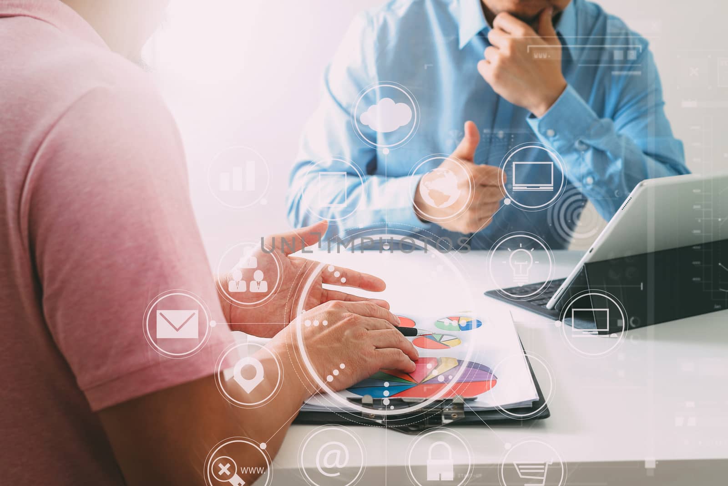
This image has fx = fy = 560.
Give an estimate of the distance between the spot at pixel 290,410 and the document with pie chart at pixel 453,365.
A: 0.320 m
B: 0.224 m
C: 0.157 m
D: 0.110 m
Answer: C
Camera-to-document with pie chart range?
A: 0.532 m
B: 0.286 m
Answer: A
How far are the spot at pixel 374,188 and the spot at pixel 243,116 from each other?
A: 0.174 m
B: 0.088 m
Answer: A
